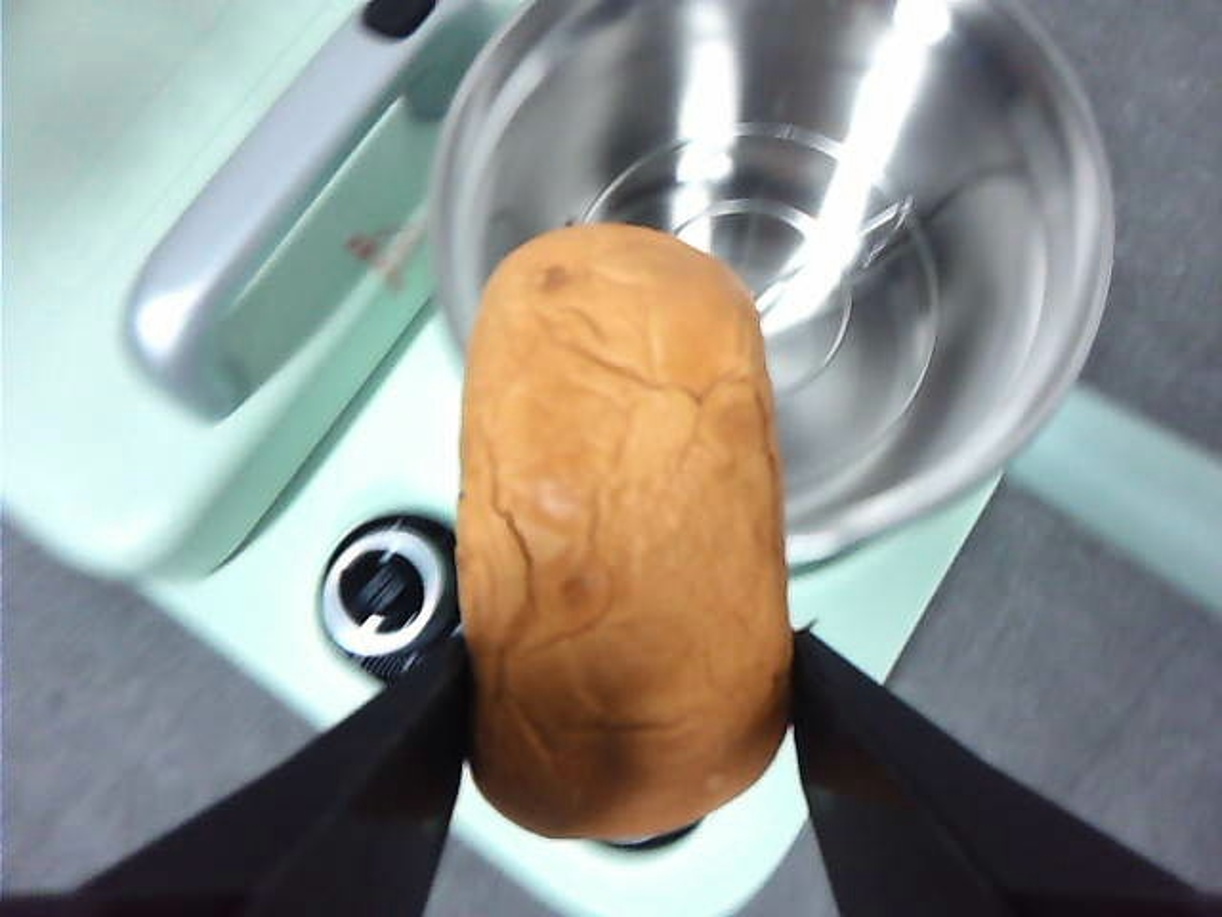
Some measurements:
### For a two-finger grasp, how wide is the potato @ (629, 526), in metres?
Roughly 0.043 m.

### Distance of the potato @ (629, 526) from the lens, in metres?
It's about 0.105 m away.

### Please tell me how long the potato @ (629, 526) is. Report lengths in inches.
Estimated 3.3 in.

